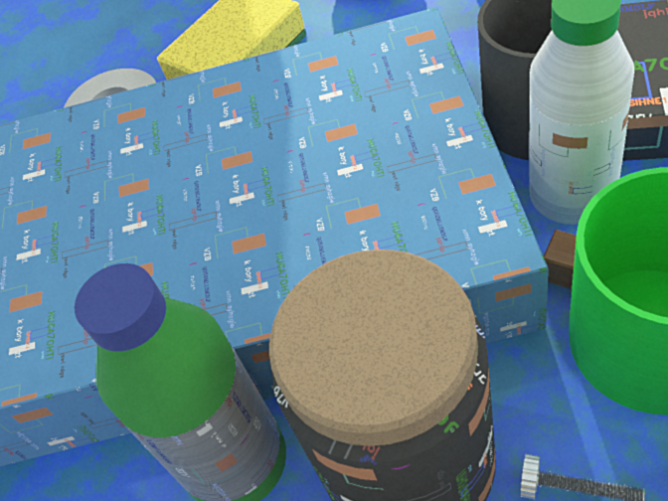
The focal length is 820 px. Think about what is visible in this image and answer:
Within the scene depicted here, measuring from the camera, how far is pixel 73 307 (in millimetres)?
421

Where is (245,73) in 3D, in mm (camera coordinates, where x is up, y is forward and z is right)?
(109, 504, -55)

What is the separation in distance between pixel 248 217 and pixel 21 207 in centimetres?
13.9

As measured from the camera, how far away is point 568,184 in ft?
1.429

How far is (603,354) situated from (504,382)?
0.193 feet

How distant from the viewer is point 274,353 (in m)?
0.299

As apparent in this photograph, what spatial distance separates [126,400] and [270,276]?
0.116 metres

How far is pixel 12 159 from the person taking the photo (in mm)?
497

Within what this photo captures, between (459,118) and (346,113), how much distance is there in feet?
0.213

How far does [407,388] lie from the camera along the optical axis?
28.1 cm

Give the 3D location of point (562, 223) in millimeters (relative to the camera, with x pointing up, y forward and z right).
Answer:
(16, 464, 129)

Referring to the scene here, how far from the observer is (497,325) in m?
0.416

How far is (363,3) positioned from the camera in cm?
61.3

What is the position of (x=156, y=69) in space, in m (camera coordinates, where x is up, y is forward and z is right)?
(0.136, 0.613, -0.133)

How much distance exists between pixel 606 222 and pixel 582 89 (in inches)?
2.50

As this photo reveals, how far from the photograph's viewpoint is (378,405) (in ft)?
0.917

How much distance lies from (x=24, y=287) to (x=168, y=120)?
0.426 feet

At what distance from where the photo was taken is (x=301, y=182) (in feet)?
1.451
